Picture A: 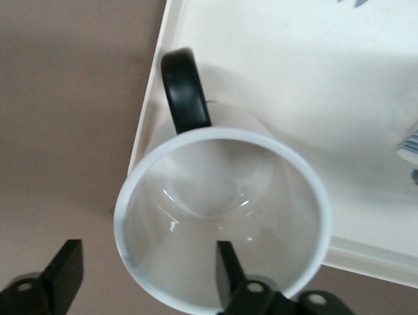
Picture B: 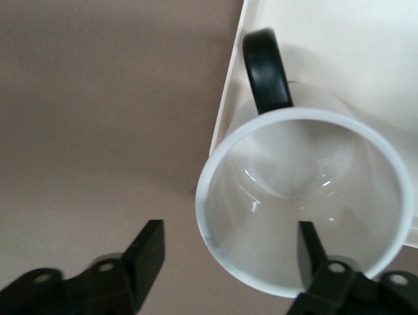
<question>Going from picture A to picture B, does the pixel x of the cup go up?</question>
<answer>yes</answer>
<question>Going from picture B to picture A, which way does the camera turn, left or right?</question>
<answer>right</answer>
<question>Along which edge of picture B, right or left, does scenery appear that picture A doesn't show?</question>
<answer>left</answer>
